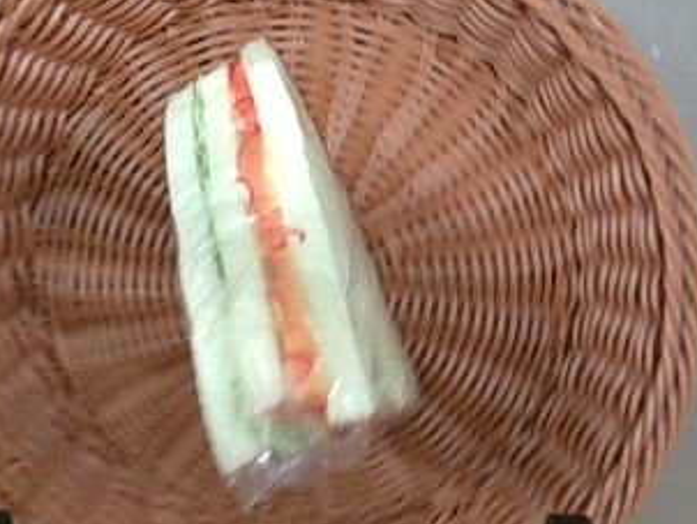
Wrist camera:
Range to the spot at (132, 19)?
0.329 meters.

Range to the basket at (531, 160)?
0.345 meters.

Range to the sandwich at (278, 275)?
0.265 meters.

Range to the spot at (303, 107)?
0.317 meters.

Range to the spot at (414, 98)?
0.338 meters.

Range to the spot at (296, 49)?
0.337 meters.

